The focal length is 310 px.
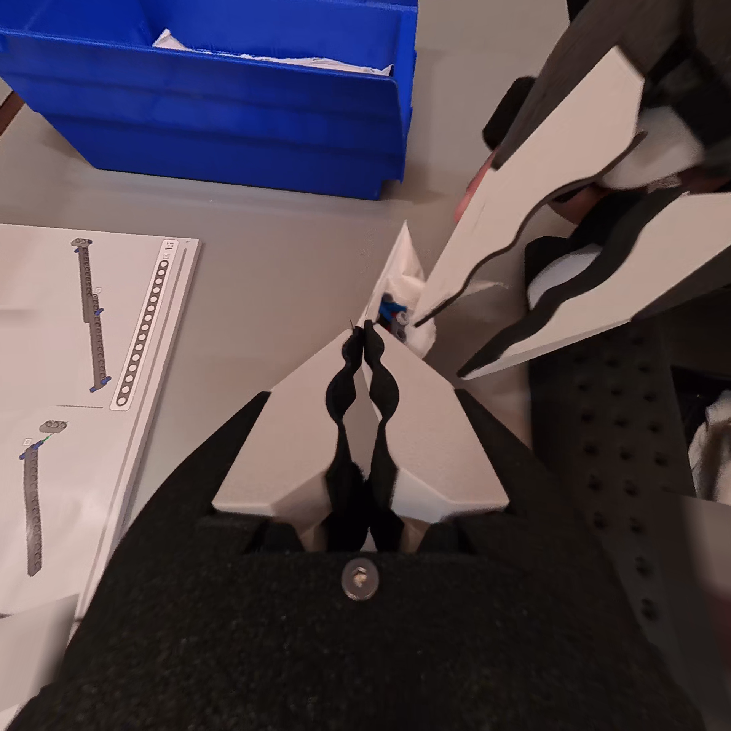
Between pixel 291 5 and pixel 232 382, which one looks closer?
pixel 232 382

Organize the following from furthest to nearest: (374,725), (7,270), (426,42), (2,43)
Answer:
(426,42), (7,270), (2,43), (374,725)

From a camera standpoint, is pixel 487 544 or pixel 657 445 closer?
pixel 487 544

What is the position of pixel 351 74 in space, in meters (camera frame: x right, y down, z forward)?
(-0.009, -0.175, 0.185)

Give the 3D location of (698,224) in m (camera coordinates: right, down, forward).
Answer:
(0.105, -0.045, 0.097)

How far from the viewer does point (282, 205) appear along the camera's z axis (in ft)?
0.918

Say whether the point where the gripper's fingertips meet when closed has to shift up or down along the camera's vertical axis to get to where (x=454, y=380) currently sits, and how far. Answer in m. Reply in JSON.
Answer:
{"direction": "down", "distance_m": 0.026}

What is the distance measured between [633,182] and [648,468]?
17.9 cm

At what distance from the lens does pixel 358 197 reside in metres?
0.283

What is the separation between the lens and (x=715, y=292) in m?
0.292

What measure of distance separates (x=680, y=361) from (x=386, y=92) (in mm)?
324

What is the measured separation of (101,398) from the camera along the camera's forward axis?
8.39 inches

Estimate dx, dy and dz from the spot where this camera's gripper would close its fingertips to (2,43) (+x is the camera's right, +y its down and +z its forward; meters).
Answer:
(-0.224, -0.185, 0.037)

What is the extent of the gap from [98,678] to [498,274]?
0.974 ft

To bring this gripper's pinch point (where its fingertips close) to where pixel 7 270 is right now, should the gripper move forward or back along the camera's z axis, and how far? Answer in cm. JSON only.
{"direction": "forward", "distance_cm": 8.9}

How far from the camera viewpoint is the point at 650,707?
0.039m

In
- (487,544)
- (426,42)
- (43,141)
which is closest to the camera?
(487,544)

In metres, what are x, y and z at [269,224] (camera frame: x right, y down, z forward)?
(-0.085, -0.125, 0.272)

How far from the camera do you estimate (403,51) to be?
0.282m

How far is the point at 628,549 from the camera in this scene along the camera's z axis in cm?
18.2

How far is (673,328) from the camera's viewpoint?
0.917 ft

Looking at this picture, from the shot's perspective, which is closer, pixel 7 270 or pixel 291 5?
pixel 7 270

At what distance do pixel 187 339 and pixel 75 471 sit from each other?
10.8cm

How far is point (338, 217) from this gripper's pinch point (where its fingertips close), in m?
0.175

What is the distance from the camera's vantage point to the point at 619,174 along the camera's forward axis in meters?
0.115

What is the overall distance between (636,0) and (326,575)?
0.159 meters

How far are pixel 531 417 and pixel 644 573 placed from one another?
0.103 meters
